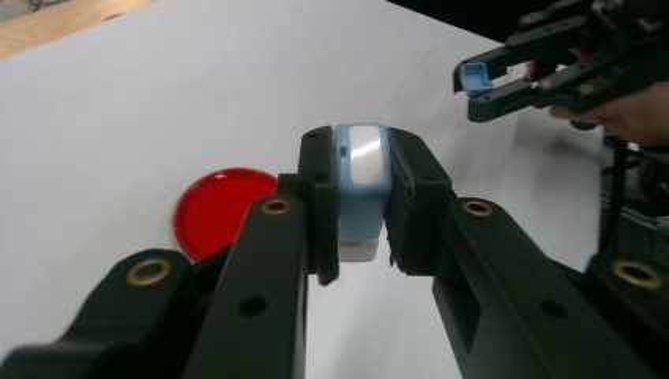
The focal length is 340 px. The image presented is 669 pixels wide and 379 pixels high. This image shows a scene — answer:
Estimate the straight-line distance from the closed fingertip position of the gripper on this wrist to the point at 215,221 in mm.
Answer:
131

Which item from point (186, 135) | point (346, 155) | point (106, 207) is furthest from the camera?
point (186, 135)

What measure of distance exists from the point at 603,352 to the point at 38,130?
332 millimetres

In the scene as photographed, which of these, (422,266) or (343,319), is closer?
(422,266)

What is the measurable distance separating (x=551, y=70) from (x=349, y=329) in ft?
0.802

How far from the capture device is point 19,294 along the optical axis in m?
0.181

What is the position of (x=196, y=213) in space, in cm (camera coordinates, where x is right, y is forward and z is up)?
(-8.5, 21.1, -1.5)

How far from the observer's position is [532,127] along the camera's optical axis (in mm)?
339

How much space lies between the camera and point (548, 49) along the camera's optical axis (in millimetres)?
243

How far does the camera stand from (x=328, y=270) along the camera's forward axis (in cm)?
8.4

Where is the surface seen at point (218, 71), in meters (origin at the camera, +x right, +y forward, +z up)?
(-0.110, 0.323, 0.111)

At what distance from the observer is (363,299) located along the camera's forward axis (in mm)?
206

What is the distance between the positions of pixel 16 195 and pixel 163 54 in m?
0.177

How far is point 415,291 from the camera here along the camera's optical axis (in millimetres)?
214

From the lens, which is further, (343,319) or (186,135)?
(186,135)

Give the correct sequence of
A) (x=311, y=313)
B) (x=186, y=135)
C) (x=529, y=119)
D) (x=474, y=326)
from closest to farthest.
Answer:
1. (x=474, y=326)
2. (x=311, y=313)
3. (x=186, y=135)
4. (x=529, y=119)

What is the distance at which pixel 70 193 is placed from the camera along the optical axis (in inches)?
8.74

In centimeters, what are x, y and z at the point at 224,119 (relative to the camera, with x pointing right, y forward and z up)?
(-9.1, 28.5, 5.9)

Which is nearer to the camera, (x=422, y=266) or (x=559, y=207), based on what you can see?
(x=422, y=266)

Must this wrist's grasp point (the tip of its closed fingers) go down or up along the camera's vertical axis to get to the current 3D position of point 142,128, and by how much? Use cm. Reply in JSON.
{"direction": "up", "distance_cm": 4.3}

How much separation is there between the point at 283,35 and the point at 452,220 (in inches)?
14.36

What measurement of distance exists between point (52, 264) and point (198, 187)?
0.089 meters

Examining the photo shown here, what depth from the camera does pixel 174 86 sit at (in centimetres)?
30.1

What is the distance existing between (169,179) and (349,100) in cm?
17.3

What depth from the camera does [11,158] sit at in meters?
0.232

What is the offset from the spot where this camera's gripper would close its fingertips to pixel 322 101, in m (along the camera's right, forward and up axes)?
(-0.016, 0.210, 0.077)

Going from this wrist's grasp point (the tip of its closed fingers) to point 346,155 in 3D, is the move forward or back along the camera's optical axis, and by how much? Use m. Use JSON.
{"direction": "back", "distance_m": 0.017}
